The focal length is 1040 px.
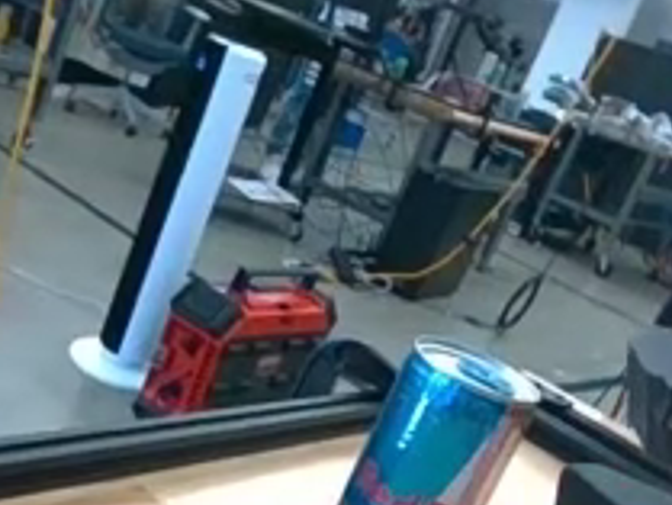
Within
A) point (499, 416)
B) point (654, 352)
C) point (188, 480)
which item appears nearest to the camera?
point (654, 352)

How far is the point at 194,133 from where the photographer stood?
254.9 cm

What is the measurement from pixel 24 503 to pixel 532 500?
370mm

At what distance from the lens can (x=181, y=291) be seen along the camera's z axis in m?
2.487

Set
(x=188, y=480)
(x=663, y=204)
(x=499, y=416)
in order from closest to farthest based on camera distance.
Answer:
1. (x=499, y=416)
2. (x=188, y=480)
3. (x=663, y=204)

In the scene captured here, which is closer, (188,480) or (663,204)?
(188,480)

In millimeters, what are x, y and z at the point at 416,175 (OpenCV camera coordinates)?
(309, -314, 4483)

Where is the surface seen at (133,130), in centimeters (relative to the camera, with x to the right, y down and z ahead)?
(-108.8, -64.4, 547.8)

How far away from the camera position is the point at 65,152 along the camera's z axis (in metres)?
4.666

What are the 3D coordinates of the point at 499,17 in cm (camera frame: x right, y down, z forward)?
(75.3, -111.8, 527.7)

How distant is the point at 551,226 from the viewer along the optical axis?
522.9cm

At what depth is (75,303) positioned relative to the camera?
117.07 inches

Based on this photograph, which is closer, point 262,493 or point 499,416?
point 499,416

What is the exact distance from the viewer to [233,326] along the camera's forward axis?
7.743 ft

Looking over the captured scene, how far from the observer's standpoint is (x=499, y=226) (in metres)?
4.997

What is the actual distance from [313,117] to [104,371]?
219.8cm

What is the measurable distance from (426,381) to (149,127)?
5313mm

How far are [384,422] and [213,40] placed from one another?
2231mm

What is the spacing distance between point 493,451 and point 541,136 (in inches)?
176.66

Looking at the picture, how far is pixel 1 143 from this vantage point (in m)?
4.271

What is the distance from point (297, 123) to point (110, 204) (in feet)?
3.027

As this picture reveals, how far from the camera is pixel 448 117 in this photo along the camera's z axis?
15.082ft
